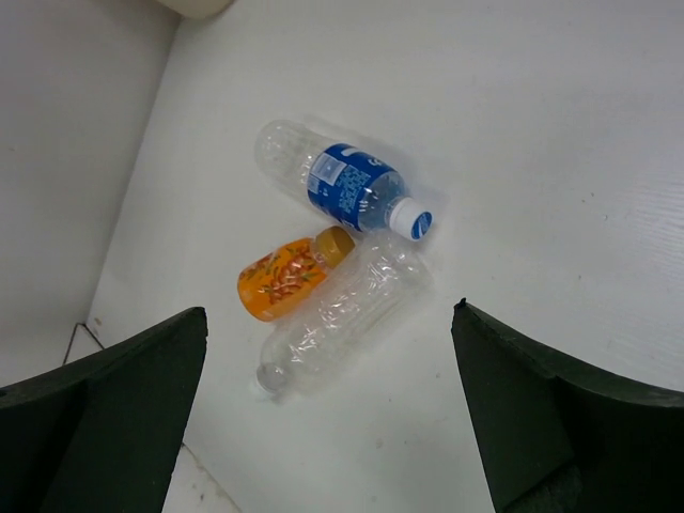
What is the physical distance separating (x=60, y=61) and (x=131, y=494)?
0.76 m

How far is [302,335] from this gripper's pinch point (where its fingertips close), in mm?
291

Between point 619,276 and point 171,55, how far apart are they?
754 millimetres

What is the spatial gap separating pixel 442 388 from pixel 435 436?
38mm

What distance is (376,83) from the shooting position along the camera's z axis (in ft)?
1.41

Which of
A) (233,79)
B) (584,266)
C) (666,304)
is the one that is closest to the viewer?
(666,304)

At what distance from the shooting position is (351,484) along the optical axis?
0.37 metres

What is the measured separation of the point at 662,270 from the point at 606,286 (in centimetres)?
3.2

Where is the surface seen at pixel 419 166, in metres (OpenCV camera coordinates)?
(0.068, -0.085, 0.384)

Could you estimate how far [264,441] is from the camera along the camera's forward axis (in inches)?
17.62

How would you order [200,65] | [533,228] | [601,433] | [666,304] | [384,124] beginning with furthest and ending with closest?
1. [200,65]
2. [384,124]
3. [533,228]
4. [666,304]
5. [601,433]

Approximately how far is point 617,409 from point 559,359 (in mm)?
34

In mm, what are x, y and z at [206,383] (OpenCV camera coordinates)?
(-171, 154, 523)

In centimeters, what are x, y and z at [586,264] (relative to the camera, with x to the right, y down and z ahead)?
(16.7, 0.3, 28.8)

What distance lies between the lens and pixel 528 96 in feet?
1.09

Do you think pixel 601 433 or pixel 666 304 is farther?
pixel 666 304

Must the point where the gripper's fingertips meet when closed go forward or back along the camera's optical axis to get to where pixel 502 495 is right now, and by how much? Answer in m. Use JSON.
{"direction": "back", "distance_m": 0.046}

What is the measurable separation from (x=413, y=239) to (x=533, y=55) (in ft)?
0.58

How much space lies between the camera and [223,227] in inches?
21.73

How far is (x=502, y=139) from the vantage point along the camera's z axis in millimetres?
339

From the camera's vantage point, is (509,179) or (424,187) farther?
(424,187)

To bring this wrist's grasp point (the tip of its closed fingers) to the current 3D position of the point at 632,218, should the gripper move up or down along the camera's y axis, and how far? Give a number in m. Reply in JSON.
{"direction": "up", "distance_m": 0.046}

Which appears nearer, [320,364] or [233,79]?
[320,364]

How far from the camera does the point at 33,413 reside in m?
0.07

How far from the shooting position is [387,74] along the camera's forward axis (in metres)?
0.42

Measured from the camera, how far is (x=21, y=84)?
0.62 meters

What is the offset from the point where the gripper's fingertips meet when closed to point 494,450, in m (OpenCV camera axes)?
(0.044, 0.030, -0.040)
